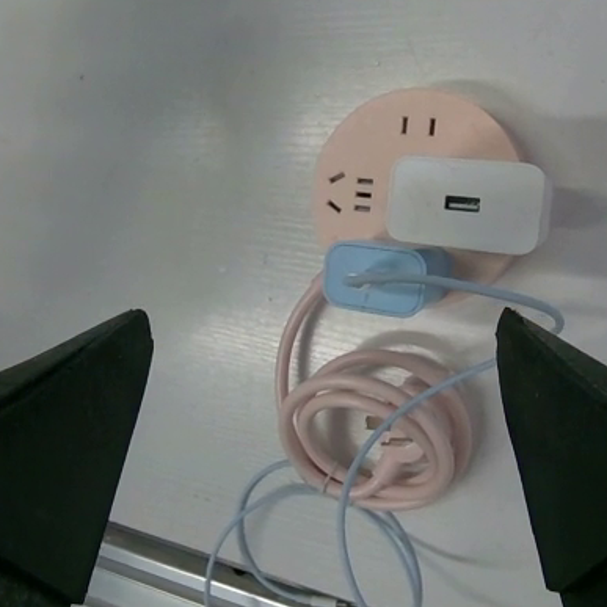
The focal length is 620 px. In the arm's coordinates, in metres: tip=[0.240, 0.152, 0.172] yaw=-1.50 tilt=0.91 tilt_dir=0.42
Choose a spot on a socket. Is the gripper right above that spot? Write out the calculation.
Socket: at (414, 119)
Where the gripper would land: (431, 287)
Offset right in the image ~ -0.019 m
Offset up in the image ~ 0.072 m
Image right, in the arm's axes = (cos(yaw), sin(yaw)) = (cos(-1.50), sin(-1.50)) = (0.071, -0.997)
Image up, in the arm's axes = (-sin(yaw), cos(yaw)) = (0.997, 0.071)
Move = offset right * image right + offset up * image up = -0.019 * (0.071, -0.997) + 0.072 * (0.997, 0.071) = (0.070, 0.024) m
Goal = tip + move = (0.240, 0.152) + (0.070, 0.024) = (0.310, 0.176) m
Distance to move = sqrt(0.070**2 + 0.024**2) = 0.074 m
Lined up (within 0.02 m)? 0.074 >= 0.02, so no
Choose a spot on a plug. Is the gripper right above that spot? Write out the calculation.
Plug: at (348, 259)
Where the gripper would land: (431, 287)
Offset right in the image ~ -0.033 m
Offset up in the image ~ 0.010 m
Image right, in the arm's axes = (cos(yaw), sin(yaw)) = (cos(-1.50), sin(-1.50)) = (0.071, -0.997)
Image up, in the arm's axes = (-sin(yaw), cos(yaw)) = (0.997, 0.071)
Move = offset right * image right + offset up * image up = -0.033 * (0.071, -0.997) + 0.010 * (0.997, 0.071) = (0.008, 0.034) m
Goal = tip + move = (0.240, 0.152) + (0.008, 0.034) = (0.248, 0.186) m
Distance to move = sqrt(0.008**2 + 0.034**2) = 0.035 m
Lined up (within 0.02 m)? 0.035 >= 0.02, so no
